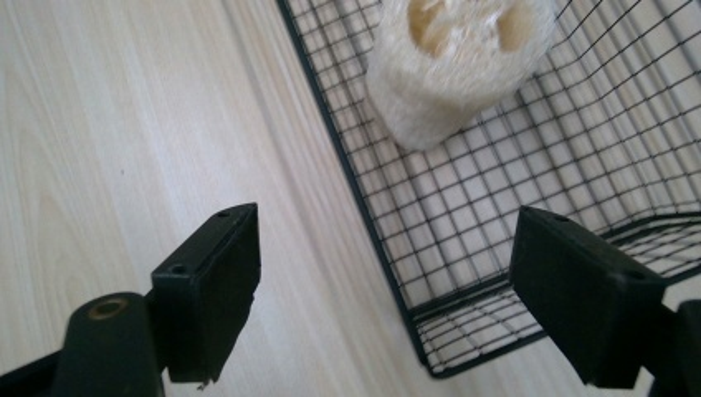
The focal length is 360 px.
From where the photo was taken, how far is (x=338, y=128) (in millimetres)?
207

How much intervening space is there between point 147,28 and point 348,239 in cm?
17.9

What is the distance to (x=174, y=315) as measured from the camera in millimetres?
65

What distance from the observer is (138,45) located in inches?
8.64

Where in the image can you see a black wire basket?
[389,248]

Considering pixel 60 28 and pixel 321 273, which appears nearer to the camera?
pixel 321 273

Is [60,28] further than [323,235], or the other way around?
[60,28]

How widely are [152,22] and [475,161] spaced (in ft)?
0.698

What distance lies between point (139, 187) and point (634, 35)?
299 mm

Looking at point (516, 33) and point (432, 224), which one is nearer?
point (516, 33)

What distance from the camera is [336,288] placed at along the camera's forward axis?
0.196 metres

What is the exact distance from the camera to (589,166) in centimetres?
19.8

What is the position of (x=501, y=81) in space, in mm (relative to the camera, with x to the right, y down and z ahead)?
(56, -43, 130)

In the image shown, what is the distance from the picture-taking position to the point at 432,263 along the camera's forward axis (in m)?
0.196

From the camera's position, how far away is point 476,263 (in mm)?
195

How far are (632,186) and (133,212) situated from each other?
281 mm

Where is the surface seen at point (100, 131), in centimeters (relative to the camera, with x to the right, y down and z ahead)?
(-14.9, -4.1, 21.3)

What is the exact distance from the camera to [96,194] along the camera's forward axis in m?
0.209
